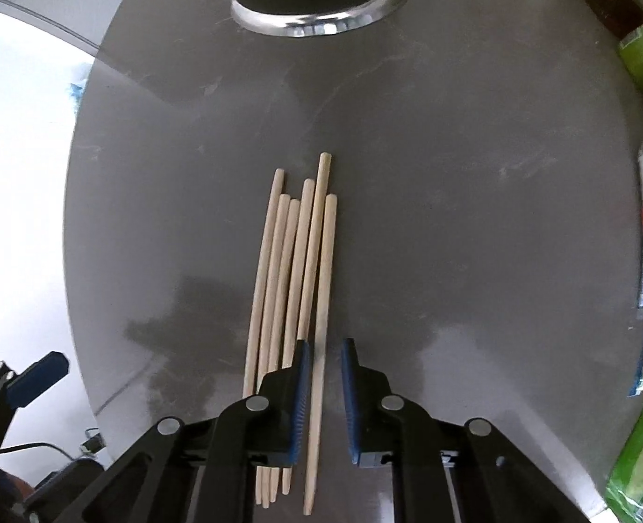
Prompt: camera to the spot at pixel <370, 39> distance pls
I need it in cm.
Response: Maybe 12.0 centimetres.

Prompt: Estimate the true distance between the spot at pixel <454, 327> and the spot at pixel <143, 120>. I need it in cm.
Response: Around 21.7 centimetres.

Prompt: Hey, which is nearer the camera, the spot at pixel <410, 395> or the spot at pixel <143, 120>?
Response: It looks like the spot at pixel <410, 395> is nearer.

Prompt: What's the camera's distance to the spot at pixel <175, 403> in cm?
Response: About 14.8 centimetres from the camera.

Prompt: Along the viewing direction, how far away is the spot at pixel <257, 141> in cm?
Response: It's about 13.2 centimetres away.

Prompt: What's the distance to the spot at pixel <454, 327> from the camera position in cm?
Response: Roughly 12.0 centimetres.

